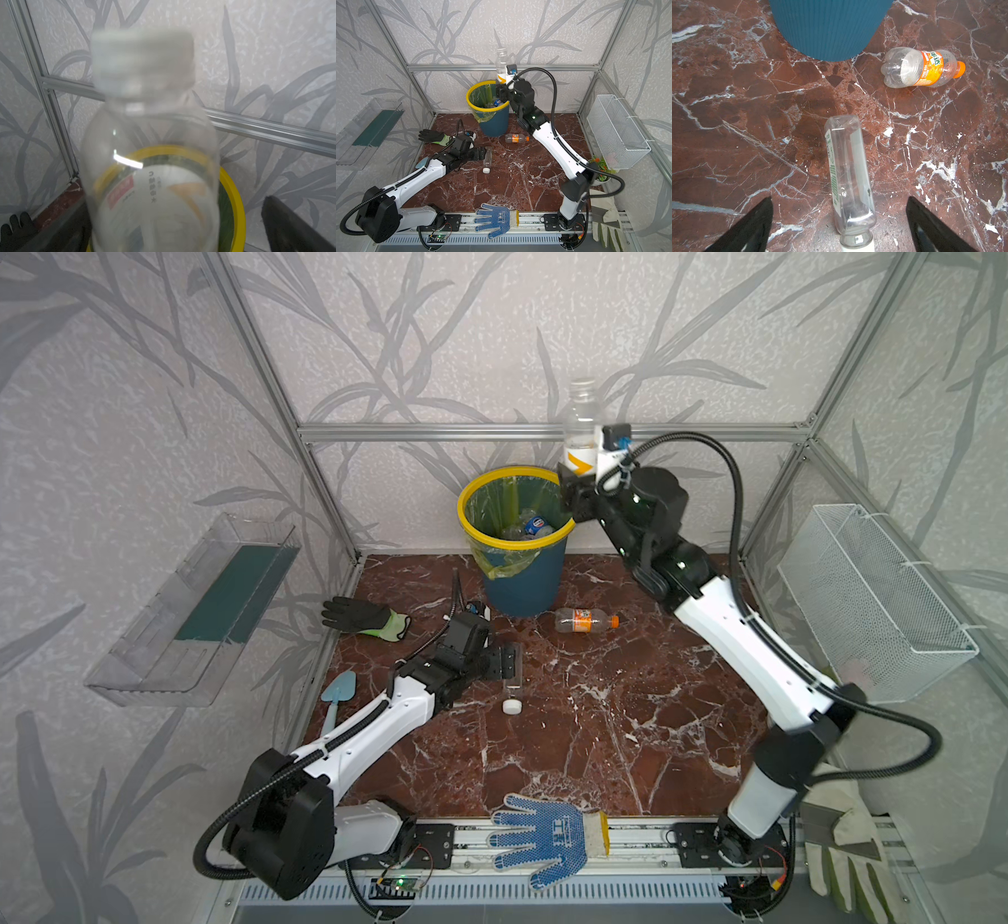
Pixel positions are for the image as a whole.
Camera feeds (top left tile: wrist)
The approach depth from the fingertips to the bin @ (235, 196) is about 14.4 cm.
Centering the tool tip on the bin @ (235, 196) calls for a sideways translation of 11.0 cm right.
